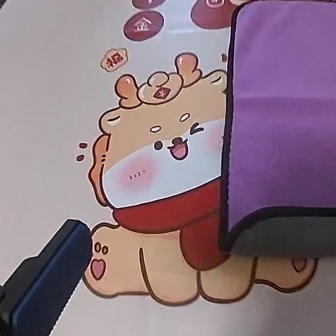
Q: what is distance between the point at (210, 125) and the point at (254, 59)
Answer in centimeters. Round it. Number only.
A: 10
Q: Give me the range from the camera to the point at (210, 125). Answer in centimeters. Round it. Number only.
A: 33
Q: which is deeper the point at (5, 84) or the point at (254, 59)
A: point at (5, 84)
Q: Work out how far the point at (59, 278) is from the camera's viewpoint. Answer in centimeters. Round it. Number only.
A: 10
Q: What distance separates the point at (5, 84) from the point at (60, 299) (centimeters)? Round it. Number only.
A: 40
